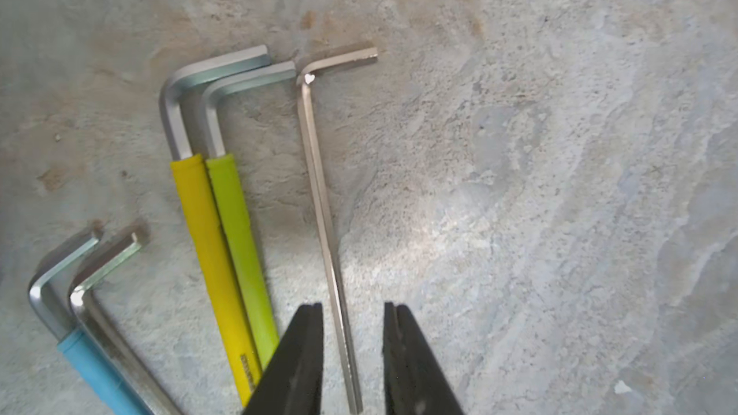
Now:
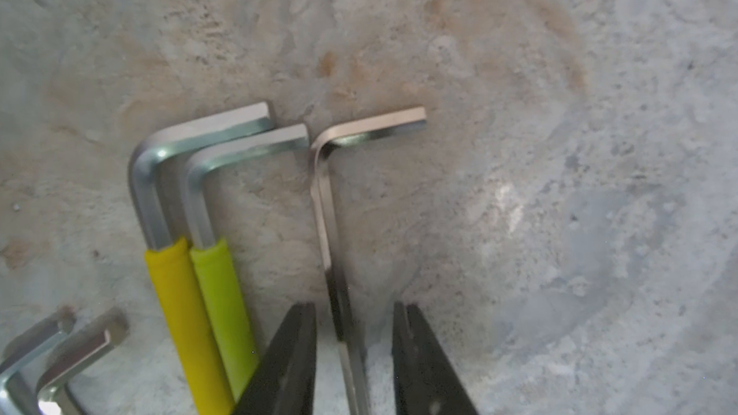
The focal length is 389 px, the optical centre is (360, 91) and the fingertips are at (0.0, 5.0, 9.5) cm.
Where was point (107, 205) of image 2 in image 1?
[135, 133]
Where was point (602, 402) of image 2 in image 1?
[510, 266]
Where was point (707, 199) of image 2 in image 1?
[565, 110]
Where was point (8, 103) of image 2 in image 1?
[58, 51]
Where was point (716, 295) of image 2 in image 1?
[578, 178]
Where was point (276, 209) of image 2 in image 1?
[271, 129]
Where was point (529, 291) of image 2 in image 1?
[454, 183]
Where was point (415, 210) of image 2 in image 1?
[373, 126]
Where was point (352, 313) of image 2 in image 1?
[329, 209]
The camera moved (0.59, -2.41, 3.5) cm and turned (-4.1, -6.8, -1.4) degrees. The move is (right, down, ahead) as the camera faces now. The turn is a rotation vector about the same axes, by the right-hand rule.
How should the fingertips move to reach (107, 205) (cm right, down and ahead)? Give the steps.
Same point in image 1: (135, 133)
Lens distortion: small
With the camera's turn undone = (135, 133) rotated by (4.1, 6.8, 1.4) degrees = (193, 99)
Shift in y = 99 − 205 = -106 px
Pixels from centre = 99 − 91 = 8 px
Depth = (focal length × move down − pixels from centre × move ahead) / shift = (389 × (-2.41) − 8 × 3.5) / (-106) = (-937.49 − 28) / (-106) = -965.49 / (-106) = 9.1 cm
Right of the camera ≈ -5.9 cm
Down from the camera ≈ 2.5 cm
Offset = (right, down, depth) − fingertips = (-5.9, 2.5, 9.1) − (0.0, 5.0, 9.5) = (-5.9, -2.5, -0.4) cm
Between the fingers? no
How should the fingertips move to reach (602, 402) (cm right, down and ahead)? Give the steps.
Same point in image 1: (510, 266)
Lens distortion: small
With the camera's turn undone = (510, 266) rotated by (4.1, 6.8, 1.4) degrees = (556, 246)
Shift in y = 246 − 402 = -156 px
Pixels from centre = 246 − 91 = 155 px
Depth = (focal length × move down − pixels from centre × move ahead) / shift = (389 × (-2.41) − 155 × 3.5) / (-156) = (-937.49 − 542.5) / (-156) = -1479.99 / (-156) = 9.5 cm
Right of the camera ≈ 5.9 cm
Down from the camera ≈ 7.1 cm
Offset = (right, down, depth) − fingertips = (5.9, 7.1, 9.5) − (0.0, 5.0, 9.5) = (5.9, 2.1, 0.0) cm
Between the fingers? no
